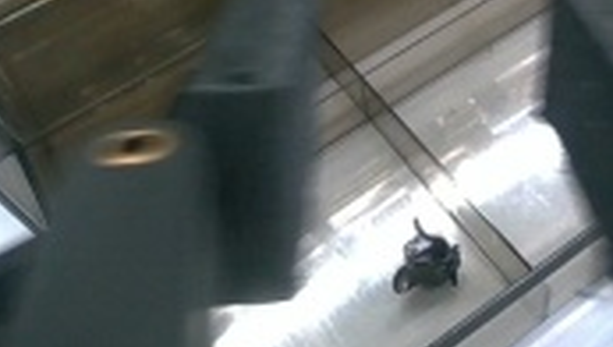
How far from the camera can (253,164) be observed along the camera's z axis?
84 millimetres

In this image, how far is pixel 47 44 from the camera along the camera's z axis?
0.510ft

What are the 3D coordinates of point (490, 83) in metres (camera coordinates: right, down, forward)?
(0.048, -0.023, 0.195)

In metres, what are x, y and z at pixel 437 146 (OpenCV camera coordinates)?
(0.032, -0.007, 0.188)

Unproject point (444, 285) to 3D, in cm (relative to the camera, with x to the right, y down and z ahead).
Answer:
(3.0, 2.4, 16.9)

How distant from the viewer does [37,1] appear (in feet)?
0.485

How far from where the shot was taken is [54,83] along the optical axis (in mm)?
163

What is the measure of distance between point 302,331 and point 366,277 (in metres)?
0.018

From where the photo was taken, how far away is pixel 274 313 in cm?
17.4

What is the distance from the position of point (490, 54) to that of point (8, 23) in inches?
4.58

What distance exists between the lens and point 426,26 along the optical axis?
20.8cm

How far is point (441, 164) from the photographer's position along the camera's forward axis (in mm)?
185

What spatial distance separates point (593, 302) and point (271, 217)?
0.102m

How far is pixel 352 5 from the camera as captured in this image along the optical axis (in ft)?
0.712

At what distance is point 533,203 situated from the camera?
0.575ft
